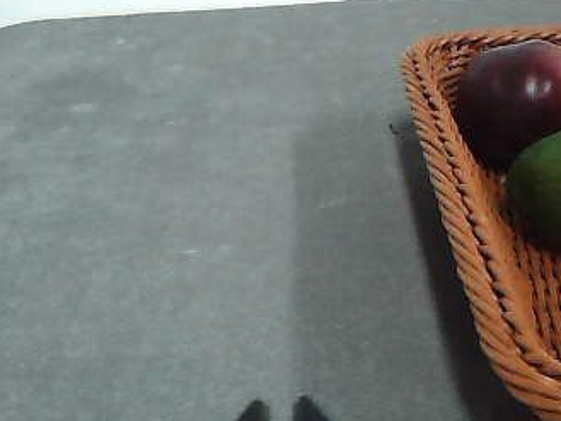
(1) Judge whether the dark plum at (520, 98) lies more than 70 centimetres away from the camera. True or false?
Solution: False.
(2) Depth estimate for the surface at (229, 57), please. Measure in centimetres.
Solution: That's 61.5 centimetres.
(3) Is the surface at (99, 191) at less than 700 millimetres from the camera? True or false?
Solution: True.
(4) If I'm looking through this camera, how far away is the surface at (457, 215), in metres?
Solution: Close to 0.278 metres.
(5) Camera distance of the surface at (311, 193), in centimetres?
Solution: The surface at (311, 193) sits about 41.5 centimetres away.
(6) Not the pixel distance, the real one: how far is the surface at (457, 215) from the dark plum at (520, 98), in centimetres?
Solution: About 11.7 centimetres, straight-line.
